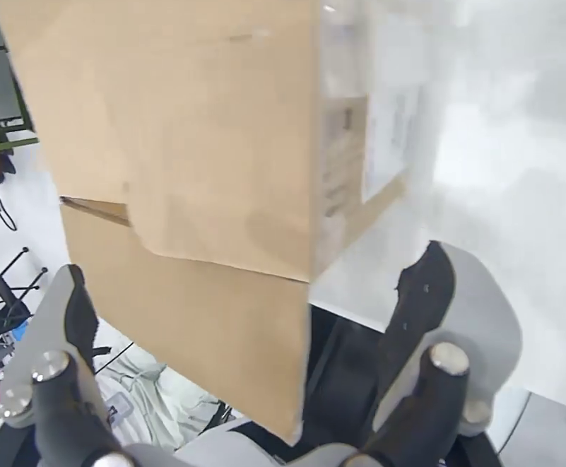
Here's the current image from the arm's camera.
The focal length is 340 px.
d(point (391, 279), point (70, 84)) (mm):
328
d(point (514, 146), point (150, 161)) (mm):
248
d(point (172, 365), point (251, 51)) (mm):
258
point (150, 161)/point (251, 51) farther from lens:
point (150, 161)
